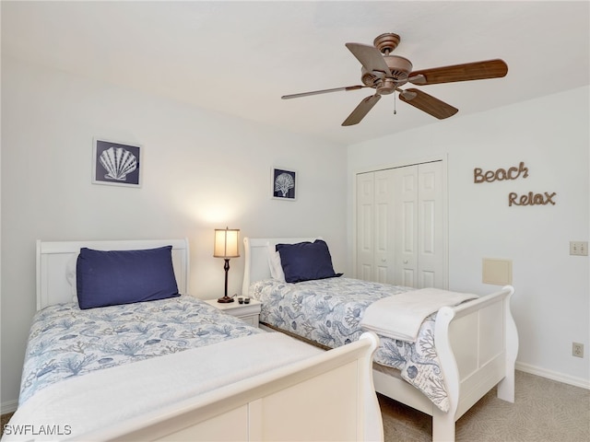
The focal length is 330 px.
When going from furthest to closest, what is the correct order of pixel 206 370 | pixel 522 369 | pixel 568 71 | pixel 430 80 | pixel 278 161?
pixel 278 161
pixel 522 369
pixel 568 71
pixel 430 80
pixel 206 370

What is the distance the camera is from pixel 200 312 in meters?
2.04

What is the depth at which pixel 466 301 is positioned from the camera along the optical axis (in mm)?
2322

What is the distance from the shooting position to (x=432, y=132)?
3605 millimetres

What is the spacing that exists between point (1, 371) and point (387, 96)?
11.5ft

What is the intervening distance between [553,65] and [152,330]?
10.2 feet

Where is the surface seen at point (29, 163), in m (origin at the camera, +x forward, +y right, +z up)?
(2.30, -1.84, 0.40)

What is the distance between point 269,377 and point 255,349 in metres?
0.39

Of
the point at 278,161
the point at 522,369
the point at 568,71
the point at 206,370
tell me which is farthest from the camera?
the point at 278,161

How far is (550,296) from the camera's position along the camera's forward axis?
2.80 m

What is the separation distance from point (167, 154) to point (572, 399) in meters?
3.75

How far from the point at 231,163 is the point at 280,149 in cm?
68

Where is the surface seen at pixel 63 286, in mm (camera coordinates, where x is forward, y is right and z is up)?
(2324, -1628, -463)

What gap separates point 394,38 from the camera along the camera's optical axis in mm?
1937

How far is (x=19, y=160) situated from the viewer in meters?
2.26

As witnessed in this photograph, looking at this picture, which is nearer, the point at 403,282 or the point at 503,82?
the point at 503,82

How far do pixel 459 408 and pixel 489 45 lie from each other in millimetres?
2181

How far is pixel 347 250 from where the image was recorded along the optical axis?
177 inches

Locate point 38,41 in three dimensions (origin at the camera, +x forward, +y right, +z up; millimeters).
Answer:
(2062, -1600, 1117)

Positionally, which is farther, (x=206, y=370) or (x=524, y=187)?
(x=524, y=187)

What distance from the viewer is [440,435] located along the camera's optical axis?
6.03 ft

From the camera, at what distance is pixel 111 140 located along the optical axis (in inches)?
104

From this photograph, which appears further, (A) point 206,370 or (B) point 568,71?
(B) point 568,71
